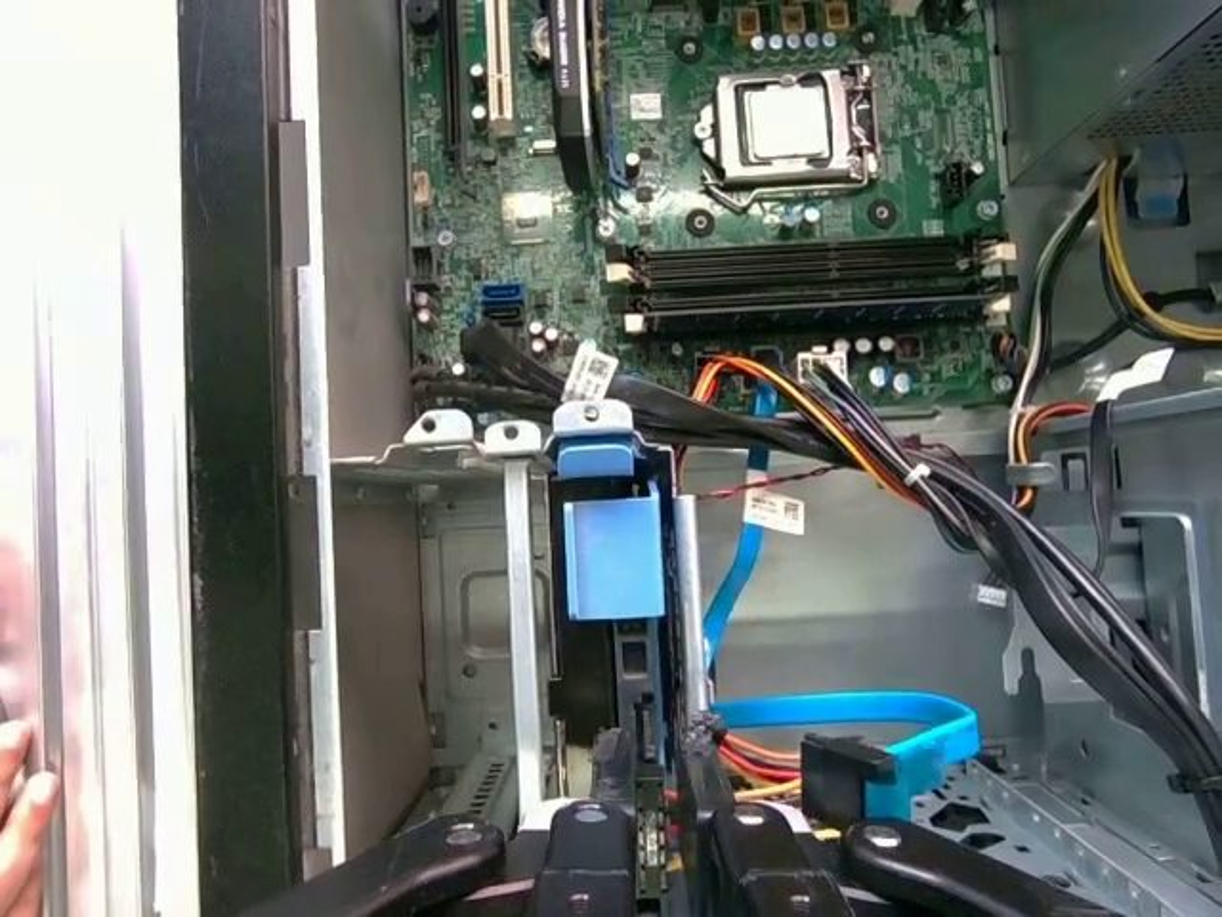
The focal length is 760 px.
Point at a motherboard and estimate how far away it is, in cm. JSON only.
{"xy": [676, 182], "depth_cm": 31.2}
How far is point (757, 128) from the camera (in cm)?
30.8
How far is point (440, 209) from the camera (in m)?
0.313
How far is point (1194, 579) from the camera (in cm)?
21.4
